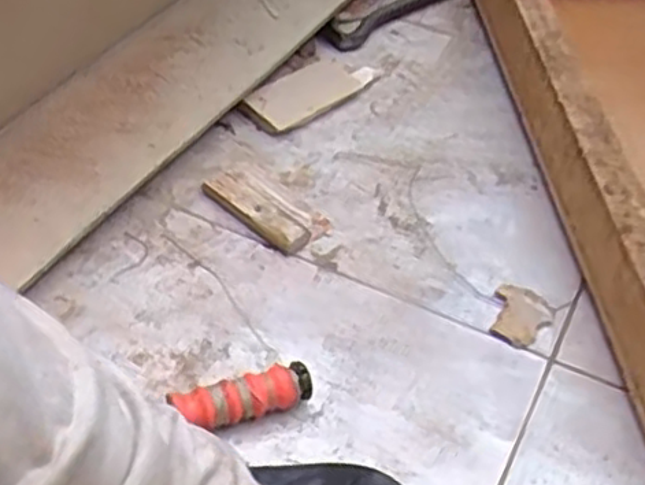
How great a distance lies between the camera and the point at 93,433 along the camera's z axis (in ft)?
0.86

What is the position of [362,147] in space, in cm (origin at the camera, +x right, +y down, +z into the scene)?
(3.7, -9.1, 83.7)

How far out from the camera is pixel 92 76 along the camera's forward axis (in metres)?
0.75

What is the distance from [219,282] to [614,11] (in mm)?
552

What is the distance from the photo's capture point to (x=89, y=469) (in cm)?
25.9

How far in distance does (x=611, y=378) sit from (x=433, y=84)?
1.319 ft

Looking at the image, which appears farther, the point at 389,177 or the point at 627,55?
the point at 627,55

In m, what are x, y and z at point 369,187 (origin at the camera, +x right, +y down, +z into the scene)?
(0.041, -0.050, 0.800)

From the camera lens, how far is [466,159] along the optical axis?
2.740 ft

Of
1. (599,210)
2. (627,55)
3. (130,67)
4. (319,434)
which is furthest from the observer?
(627,55)

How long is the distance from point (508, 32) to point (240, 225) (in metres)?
0.37

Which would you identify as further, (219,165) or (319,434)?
(219,165)

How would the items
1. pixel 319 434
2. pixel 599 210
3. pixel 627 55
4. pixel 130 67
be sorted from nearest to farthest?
pixel 319 434
pixel 599 210
pixel 130 67
pixel 627 55

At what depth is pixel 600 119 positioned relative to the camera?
756mm

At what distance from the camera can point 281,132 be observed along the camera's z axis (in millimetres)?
840

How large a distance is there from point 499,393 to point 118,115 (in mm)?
399

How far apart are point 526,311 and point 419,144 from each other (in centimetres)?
22.0

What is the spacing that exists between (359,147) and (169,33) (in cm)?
21.1

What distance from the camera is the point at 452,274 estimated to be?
728 millimetres

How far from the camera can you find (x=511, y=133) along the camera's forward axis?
2.857ft

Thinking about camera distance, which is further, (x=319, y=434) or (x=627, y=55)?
(x=627, y=55)

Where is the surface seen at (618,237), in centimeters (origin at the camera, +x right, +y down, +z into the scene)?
(21.9, -0.2, 66.0)

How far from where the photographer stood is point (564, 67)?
0.81 meters
